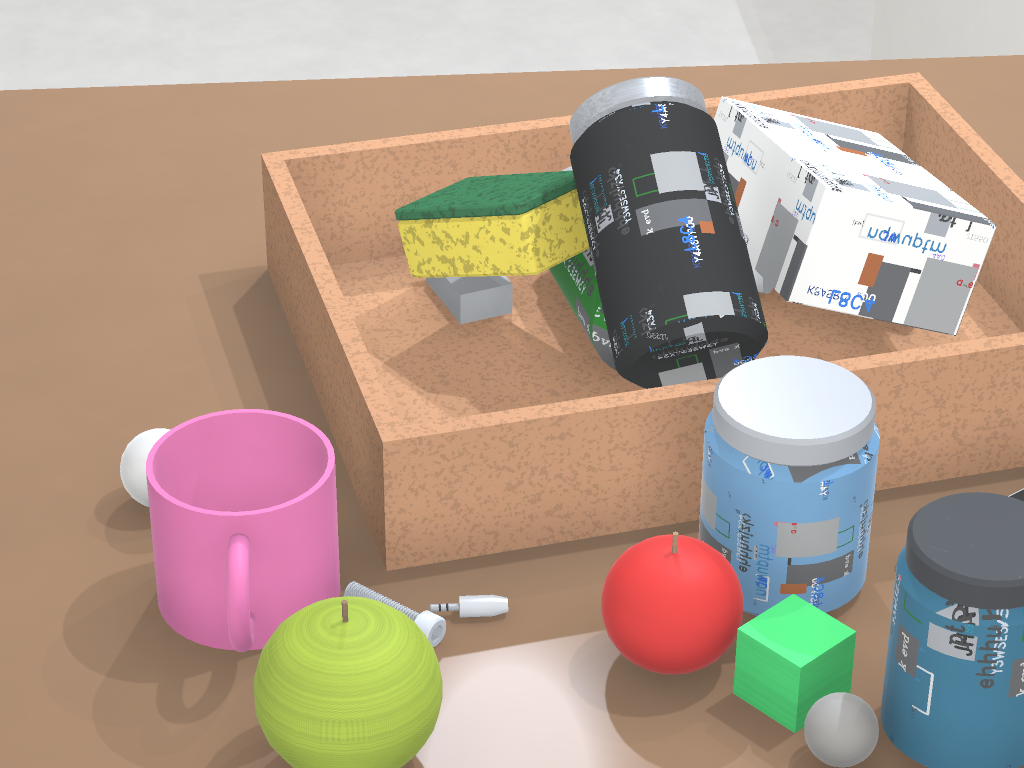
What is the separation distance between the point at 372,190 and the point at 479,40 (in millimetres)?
1954

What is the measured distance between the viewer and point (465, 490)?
1.19 meters

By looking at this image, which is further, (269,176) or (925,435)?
(269,176)

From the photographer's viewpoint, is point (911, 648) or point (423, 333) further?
point (423, 333)

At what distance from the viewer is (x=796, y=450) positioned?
1.12m

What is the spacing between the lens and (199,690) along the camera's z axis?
1127mm

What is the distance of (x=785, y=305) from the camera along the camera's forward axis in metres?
1.41

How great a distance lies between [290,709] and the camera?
40.80 inches

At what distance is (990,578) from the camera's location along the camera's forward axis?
3.353 feet

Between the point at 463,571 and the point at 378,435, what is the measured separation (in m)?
0.08

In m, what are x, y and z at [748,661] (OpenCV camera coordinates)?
(0.105, 0.123, 1.109)

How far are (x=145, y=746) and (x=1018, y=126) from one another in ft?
2.54

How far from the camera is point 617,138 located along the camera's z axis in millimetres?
1255

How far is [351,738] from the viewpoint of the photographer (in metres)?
1.03

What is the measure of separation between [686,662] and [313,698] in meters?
0.18

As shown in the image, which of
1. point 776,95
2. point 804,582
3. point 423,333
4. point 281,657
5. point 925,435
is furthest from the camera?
point 776,95

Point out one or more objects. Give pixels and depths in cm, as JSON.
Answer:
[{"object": "jar", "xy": [791, 480], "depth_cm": 112.2}, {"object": "mug", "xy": [243, 553], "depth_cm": 110.2}]

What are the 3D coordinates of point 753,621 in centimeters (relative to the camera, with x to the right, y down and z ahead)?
(10.7, 10.6, 111.1)
